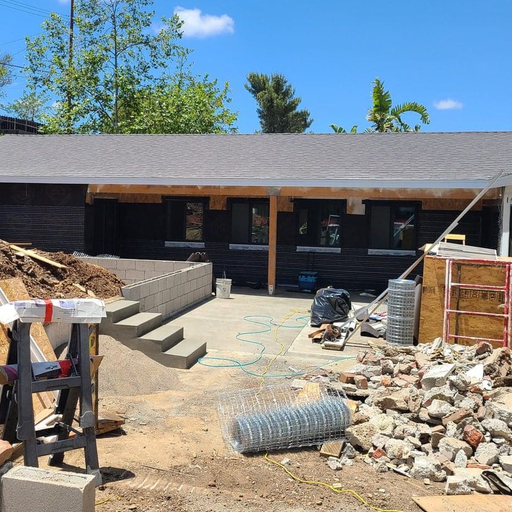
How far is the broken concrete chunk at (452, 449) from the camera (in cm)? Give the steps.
Edge pixels: (438, 442), (472, 454)
Physical size: about 31.4 cm
Size in the image = sqrt((472 - 438)^2 + (454 - 442)^2) = 36 px
Focal length: about 600 px
Distance from the camera = focal length * physical size / size in the image = 600 * 31.4 / 36 = 523.3 cm
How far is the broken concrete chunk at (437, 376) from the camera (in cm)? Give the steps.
Edge pixels: (420, 380), (454, 371)
Physical size: about 38.8 cm
Size in the image = sqrt((454 - 420)^2 + (380 - 371)^2) = 35 px
Distance from the camera = focal length * physical size / size in the image = 600 * 38.8 / 35 = 665.1 cm
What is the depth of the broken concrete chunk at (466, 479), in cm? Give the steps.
Edge pixels: (445, 491), (492, 490)
Physical size: about 37.6 cm
Size in the image = sqrt((492 - 445)^2 + (491 - 490)^2) = 47 px
Distance from the camera = focal length * physical size / size in the image = 600 * 37.6 / 47 = 480.0 cm
